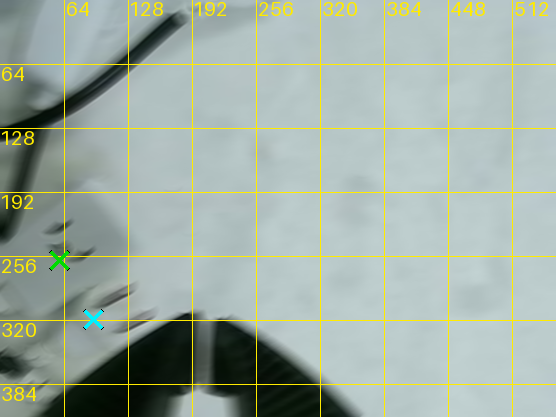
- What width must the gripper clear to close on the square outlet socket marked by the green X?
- 0.030 m
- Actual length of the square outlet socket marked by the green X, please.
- 0.049 m
